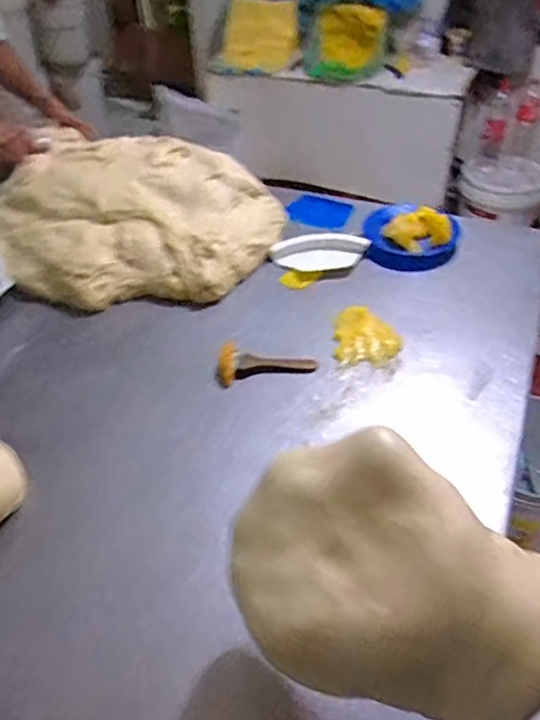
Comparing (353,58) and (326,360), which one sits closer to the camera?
(326,360)

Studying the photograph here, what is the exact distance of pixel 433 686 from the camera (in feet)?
1.38

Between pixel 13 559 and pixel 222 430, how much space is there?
0.28 meters

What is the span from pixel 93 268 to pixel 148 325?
0.12m

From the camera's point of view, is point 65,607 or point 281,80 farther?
point 281,80

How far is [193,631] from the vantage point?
0.60 m

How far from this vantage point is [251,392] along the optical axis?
2.677 feet

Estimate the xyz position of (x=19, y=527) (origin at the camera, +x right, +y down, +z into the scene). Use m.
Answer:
(-0.283, 0.189, 0.684)

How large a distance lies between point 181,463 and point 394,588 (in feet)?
1.25

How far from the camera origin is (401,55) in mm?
2343

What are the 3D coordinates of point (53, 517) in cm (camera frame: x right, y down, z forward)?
(-24.9, 18.1, 69.7)

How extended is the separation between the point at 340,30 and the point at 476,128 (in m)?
0.62

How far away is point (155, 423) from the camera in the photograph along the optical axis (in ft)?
2.58

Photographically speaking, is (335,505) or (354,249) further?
(354,249)

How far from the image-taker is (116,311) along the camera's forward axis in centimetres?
94.9

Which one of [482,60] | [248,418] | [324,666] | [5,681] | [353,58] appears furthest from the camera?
[353,58]

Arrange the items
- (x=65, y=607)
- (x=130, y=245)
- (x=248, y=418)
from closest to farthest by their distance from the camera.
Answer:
(x=65, y=607) < (x=248, y=418) < (x=130, y=245)

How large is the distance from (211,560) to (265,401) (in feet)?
0.74

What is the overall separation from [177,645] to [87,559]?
0.14 metres

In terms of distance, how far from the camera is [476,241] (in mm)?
1035

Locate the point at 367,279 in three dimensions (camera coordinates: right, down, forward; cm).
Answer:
(16.1, -13.3, 102.7)

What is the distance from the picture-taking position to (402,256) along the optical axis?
1027 millimetres

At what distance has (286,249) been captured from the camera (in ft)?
3.38
